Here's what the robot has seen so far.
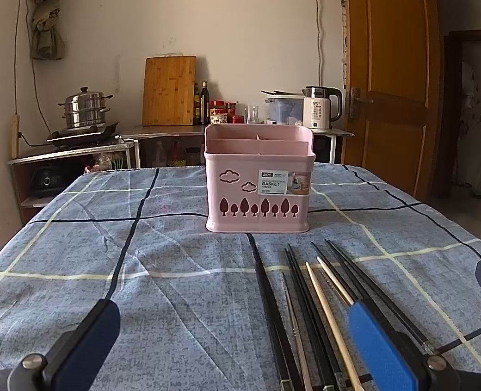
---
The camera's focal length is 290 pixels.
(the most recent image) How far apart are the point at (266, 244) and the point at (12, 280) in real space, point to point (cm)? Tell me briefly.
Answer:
Somewhere around 32.6 cm.
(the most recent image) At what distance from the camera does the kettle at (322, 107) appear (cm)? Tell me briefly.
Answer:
The camera is 135.9 cm from the kettle at (322, 107).
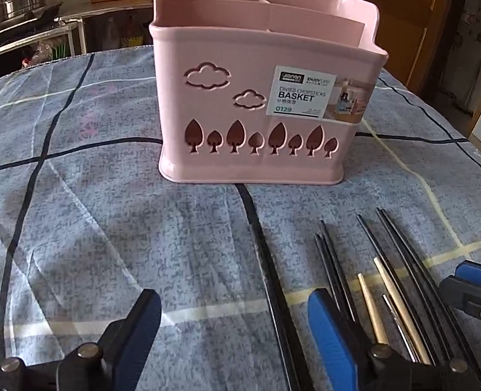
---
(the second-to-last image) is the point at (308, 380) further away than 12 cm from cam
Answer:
yes
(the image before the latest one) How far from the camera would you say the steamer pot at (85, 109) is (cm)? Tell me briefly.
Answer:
The steamer pot at (85, 109) sits about 128.0 cm away.
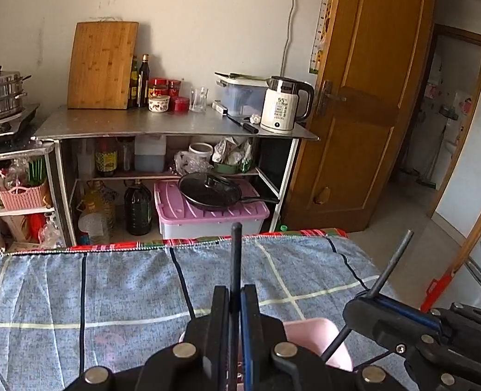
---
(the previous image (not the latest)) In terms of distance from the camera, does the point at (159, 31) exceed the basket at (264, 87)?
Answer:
no
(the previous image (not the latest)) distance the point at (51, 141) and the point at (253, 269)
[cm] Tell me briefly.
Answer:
About 21.5 cm.
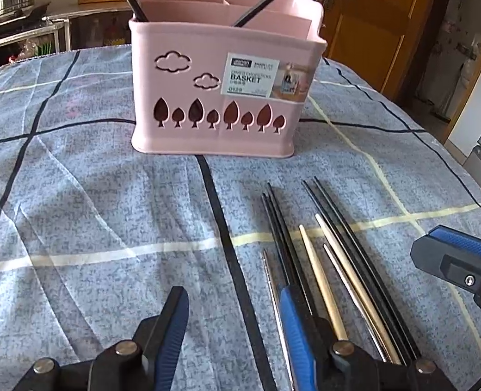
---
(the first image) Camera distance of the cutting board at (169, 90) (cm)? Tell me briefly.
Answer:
About 158.6 cm from the camera.
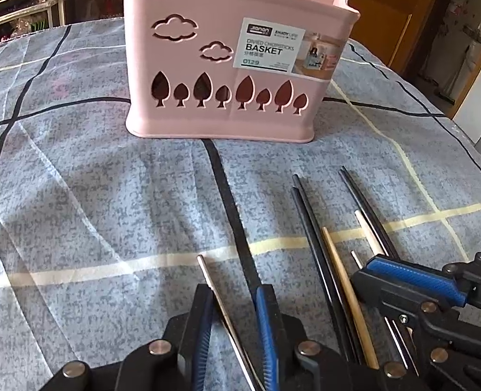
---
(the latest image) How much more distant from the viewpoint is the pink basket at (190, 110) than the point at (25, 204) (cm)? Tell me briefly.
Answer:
By about 5.5 cm.
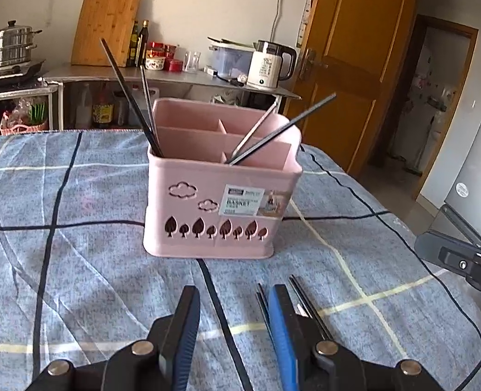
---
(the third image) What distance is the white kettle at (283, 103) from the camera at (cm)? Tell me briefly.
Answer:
Around 114.1 cm.
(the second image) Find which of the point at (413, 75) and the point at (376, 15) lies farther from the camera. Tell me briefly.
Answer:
The point at (413, 75) sits farther back.
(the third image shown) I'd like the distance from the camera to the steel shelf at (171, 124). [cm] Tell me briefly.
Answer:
It's about 112.2 cm away.
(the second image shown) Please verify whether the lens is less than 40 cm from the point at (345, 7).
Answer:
yes
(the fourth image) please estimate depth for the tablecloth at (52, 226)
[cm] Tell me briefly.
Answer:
The tablecloth at (52, 226) sits about 15.4 cm away.
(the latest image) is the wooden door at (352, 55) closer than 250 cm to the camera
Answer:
yes
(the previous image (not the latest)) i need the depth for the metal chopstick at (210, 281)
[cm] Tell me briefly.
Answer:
The depth is 12.7 cm.
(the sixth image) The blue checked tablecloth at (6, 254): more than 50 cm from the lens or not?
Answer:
no
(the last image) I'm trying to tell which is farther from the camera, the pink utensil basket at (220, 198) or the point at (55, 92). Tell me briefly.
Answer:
The point at (55, 92), it's more distant.
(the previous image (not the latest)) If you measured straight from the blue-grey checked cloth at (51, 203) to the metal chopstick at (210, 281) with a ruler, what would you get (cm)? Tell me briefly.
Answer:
roughly 10.0 cm
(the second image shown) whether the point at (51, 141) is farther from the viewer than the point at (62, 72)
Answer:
no
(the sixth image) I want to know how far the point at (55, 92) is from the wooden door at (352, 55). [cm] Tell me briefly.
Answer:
It's about 152.9 cm.
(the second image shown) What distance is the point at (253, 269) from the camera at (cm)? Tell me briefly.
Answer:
Around 15.4 cm.
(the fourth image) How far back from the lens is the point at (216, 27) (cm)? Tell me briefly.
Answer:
Its depth is about 16.7 cm.
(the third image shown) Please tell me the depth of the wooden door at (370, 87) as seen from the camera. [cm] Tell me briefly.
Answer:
135.5 cm, roughly.
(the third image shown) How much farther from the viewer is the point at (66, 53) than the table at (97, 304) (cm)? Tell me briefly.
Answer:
About 70.9 cm.
